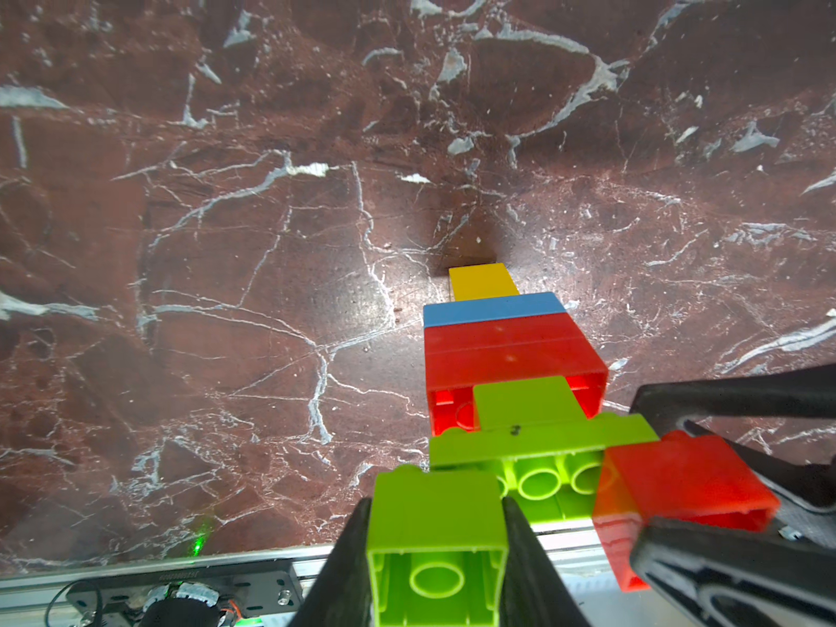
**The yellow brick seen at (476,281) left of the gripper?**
No

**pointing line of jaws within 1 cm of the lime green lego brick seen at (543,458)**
No

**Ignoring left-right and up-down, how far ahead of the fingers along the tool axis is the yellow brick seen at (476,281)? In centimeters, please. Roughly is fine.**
Around 11 cm forward.

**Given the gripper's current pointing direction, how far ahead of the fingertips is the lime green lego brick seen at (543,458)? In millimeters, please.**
Estimated 10 mm.

